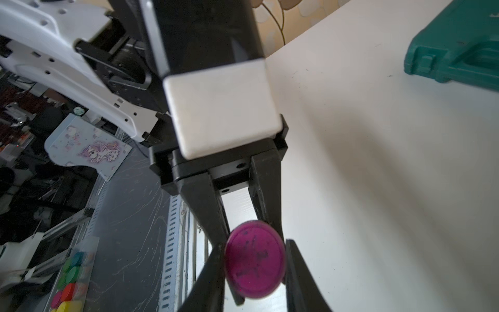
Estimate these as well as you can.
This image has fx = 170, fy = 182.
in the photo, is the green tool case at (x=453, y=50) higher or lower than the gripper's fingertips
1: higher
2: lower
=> 1
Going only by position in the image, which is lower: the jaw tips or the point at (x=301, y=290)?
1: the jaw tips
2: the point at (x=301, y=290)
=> 2
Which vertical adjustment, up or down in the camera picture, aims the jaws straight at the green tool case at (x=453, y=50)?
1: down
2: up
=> 2
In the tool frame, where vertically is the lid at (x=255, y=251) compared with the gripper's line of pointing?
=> up by 0.6 cm
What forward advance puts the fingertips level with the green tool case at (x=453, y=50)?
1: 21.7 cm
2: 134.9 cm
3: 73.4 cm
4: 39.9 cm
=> 1
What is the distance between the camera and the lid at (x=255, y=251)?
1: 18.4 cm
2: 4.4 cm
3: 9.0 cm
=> 3
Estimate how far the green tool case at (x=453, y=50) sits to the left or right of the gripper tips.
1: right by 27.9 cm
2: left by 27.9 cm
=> 1
